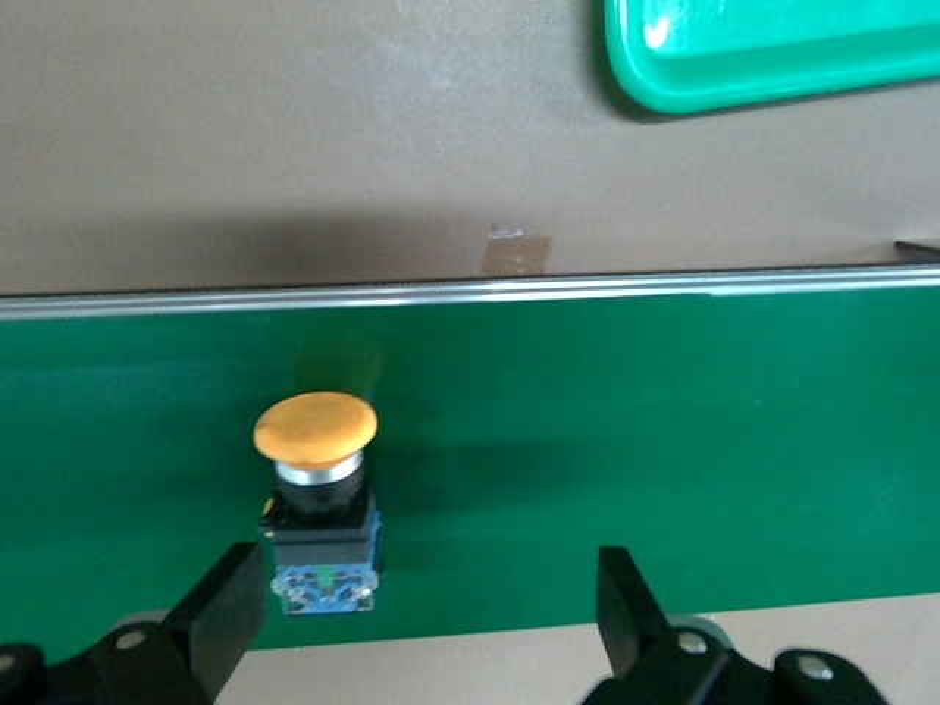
Would the orange-yellow cap at pixel [315, 429] get closer to the centre if the camera's view shifted left?
yes

In the picture, is moving to the orange-yellow cap at pixel [315, 429] from the centre a move towards or away from the left edge?
towards

